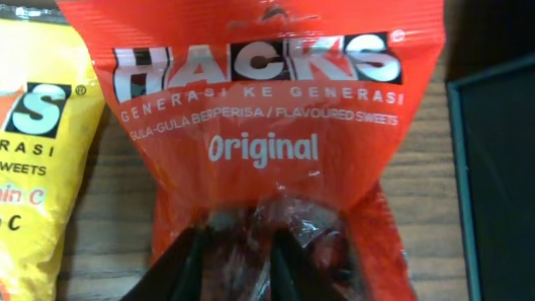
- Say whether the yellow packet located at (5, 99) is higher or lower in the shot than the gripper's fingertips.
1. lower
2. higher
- 2
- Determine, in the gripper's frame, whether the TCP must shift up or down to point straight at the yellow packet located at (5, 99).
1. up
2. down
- 1
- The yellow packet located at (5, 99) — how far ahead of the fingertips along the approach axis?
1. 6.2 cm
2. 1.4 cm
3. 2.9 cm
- 3
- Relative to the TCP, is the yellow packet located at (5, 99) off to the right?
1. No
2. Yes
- 1
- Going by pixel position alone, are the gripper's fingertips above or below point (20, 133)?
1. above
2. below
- 2
